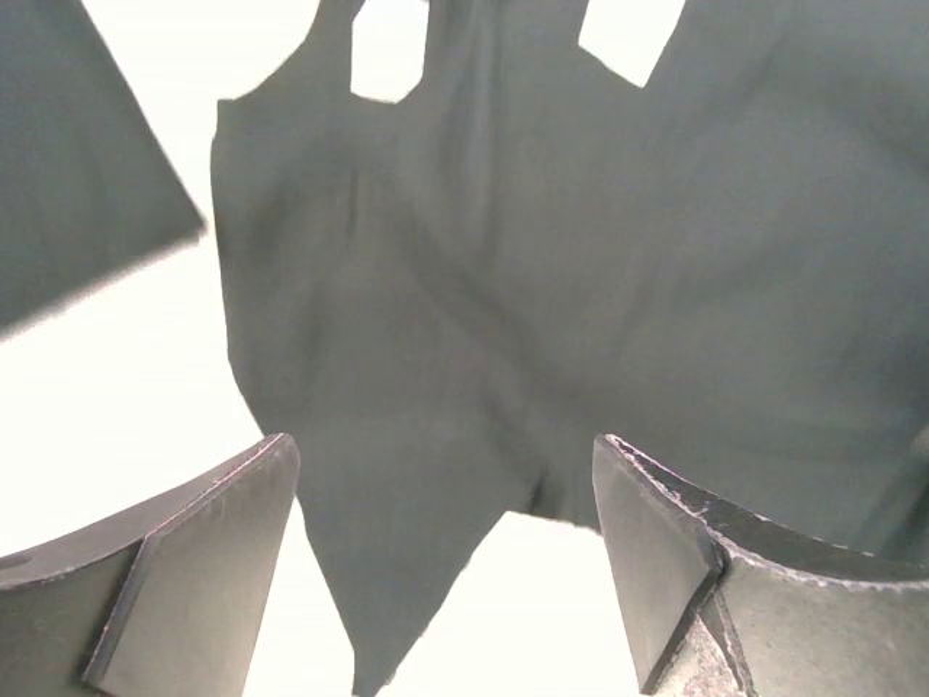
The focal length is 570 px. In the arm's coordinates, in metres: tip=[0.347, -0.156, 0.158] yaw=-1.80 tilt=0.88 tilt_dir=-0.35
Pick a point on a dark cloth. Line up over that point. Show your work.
Dark cloth: pixel (524, 260)
Spot straight below the gripper: (410, 409)
Error right in the picture ≈ 0.060 m
Error up in the picture ≈ 0.080 m
Picture right, in the arm's axes = (cos(yaw), sin(yaw)) = (cos(-1.80), sin(-1.80)) = (-0.227, -0.974)
Picture up, in the arm's axes = (-sin(yaw), cos(yaw)) = (0.974, -0.227)
Move = error right · picture right + error up · picture up = 0.060 · (-0.227, -0.974) + 0.080 · (0.974, -0.227) = (0.064, -0.077) m
New position = tip + move = (0.347, -0.156) + (0.064, -0.077) = (0.411, -0.233) m
Distance to move = √(0.064² + (-0.077)²) = 0.100 m
Lined up before the move (within 0.02 m)? 0.100 ≥ 0.02, so no
